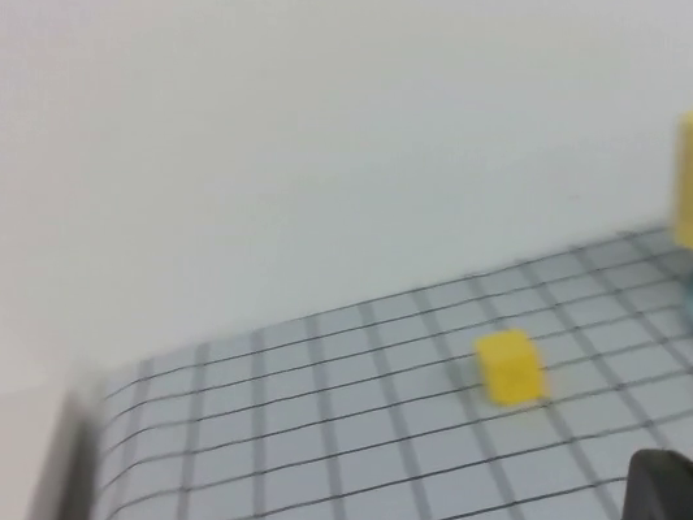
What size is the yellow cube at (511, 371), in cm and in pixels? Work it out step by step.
Actual span ~ 4.8 cm
Edges: (501, 331), (520, 402)
Span in pixels = sqrt((520 - 501)**2 + (402 - 331)**2) = 73 px
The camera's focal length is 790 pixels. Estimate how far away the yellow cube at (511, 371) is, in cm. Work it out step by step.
Distance = focal length * actual span / span in pixels = 790 * 4.8 / 73 = 51.9 cm
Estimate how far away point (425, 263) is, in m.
0.69
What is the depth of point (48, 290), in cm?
63.8
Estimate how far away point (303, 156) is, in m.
0.63
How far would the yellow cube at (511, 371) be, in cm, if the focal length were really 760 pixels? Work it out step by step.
Distance = focal length * actual span / span in pixels = 760 * 4.8 / 73 = 50.0 cm
